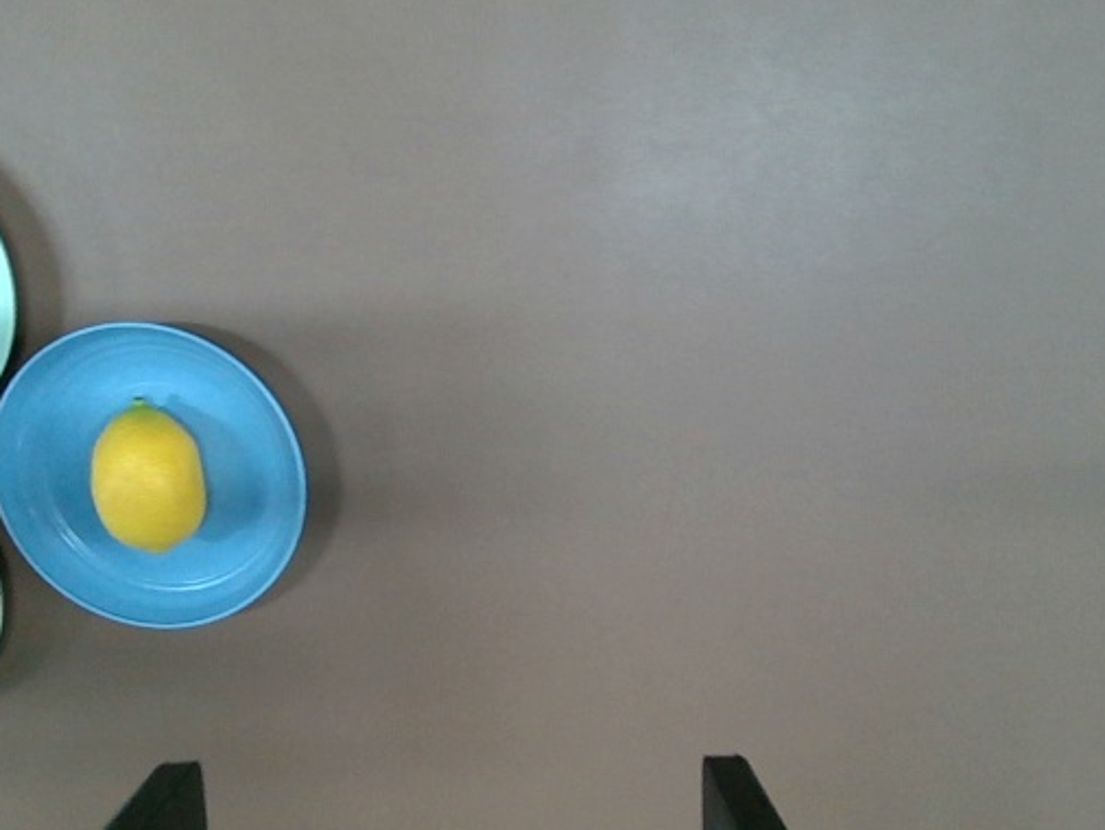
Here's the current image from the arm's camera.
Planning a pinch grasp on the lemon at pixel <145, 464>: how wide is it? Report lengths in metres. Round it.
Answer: 0.08
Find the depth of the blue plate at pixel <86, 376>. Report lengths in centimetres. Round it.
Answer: 52
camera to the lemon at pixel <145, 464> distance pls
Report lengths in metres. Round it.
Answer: 0.48
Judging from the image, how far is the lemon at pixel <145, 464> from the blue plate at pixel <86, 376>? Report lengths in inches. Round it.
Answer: 3
